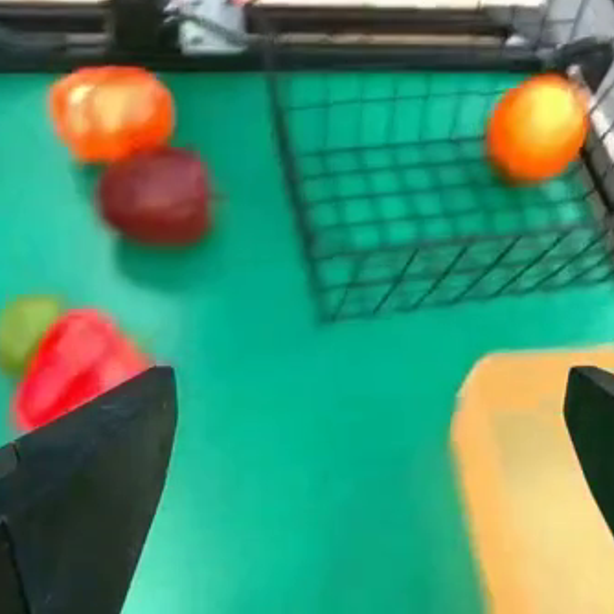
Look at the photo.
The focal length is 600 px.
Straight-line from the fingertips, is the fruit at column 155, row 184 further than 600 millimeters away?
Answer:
Nope.
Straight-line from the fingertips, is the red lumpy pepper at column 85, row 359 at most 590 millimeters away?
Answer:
Yep.
